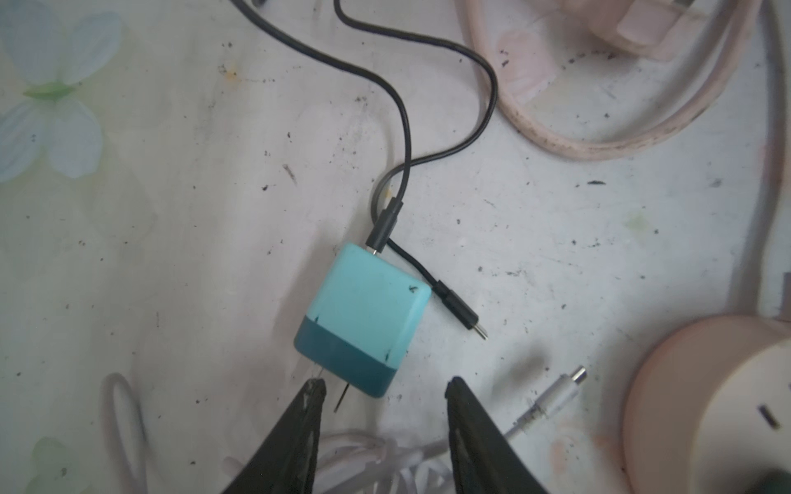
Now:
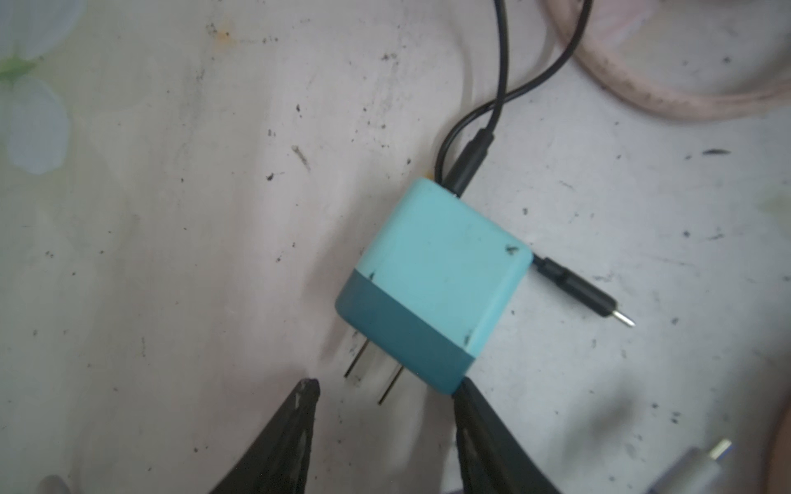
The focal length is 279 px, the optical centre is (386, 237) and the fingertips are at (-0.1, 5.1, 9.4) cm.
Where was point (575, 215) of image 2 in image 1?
[495, 225]
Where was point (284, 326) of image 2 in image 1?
[272, 305]
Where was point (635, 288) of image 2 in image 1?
[536, 281]
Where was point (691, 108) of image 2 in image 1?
[573, 151]
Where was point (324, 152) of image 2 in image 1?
[308, 170]
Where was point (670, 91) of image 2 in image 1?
[559, 138]
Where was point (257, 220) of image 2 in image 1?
[253, 221]
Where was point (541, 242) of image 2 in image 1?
[470, 245]
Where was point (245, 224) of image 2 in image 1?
[244, 224]
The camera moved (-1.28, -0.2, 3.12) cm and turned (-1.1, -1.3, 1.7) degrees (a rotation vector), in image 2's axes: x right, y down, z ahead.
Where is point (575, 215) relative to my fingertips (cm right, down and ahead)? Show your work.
Match in image 1: (495, 225)
Lens distortion: small
With the camera's turn undone = (495, 225) rotated by (1.1, 1.3, -1.7) degrees = (502, 216)
Shift in x = 502 - 575 = -73 px
Pixels from centre = 502 - 386 = 116 px
Depth = (focal length * move right - pixels from centre * move ahead) / shift = (279 * (-1.28) - 116 * 3.12) / (-73) = (-357.12 - 361.92) / (-73) = -719.04 / (-73) = 9.8 cm
Right of the camera = (x - centre x) * depth / focal length = (575 - 386) * 9.8 / 279 = 6.6 cm
Down from the camera = (y - centre y) * depth / focal length = (215 - 237) * 9.8 / 279 = -0.8 cm
Offset = (right, down, depth) - fingertips = (6.6, -0.8, 9.8) - (-0.1, 5.1, 9.4) = (6.7, -5.9, 0.4) cm
Is that point where the fingertips would close? no
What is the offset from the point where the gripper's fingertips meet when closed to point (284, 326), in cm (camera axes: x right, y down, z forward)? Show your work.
Match in image 1: (272, 305)
Lens distortion: small
With the camera's turn undone = (272, 305) rotated by (1.1, 1.3, -1.7) degrees = (282, 302)
Shift in y = 302 - 326 = -24 px
Pixels from centre = 302 - 237 = 65 px
Depth = (focal length * move down - pixels from centre * move ahead) / shift = (279 * (-0.2) - 65 * 3.12) / (-24) = (-55.8 - 202.8) / (-24) = -258.6 / (-24) = 10.8 cm
Right of the camera ~ -3.9 cm
Down from the camera ~ 3.2 cm
Offset = (right, down, depth) - fingertips = (-3.9, 3.2, 10.8) - (-0.1, 5.1, 9.4) = (-3.8, -1.9, 1.4) cm
Is that point where the fingertips would close? no
